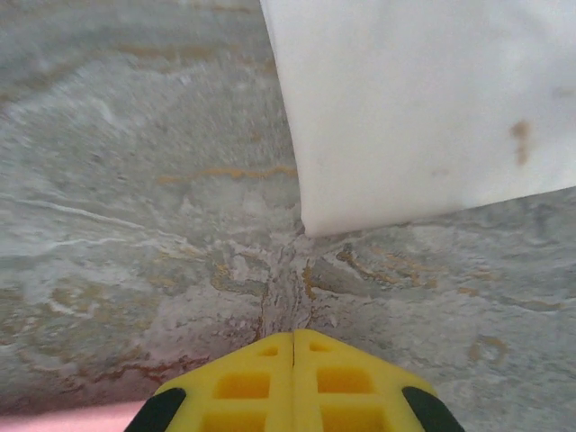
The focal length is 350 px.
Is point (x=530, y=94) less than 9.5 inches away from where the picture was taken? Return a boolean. true
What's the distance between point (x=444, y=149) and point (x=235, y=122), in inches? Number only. 3.3
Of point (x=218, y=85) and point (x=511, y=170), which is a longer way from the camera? point (x=218, y=85)
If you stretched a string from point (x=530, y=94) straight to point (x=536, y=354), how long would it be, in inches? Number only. 3.9
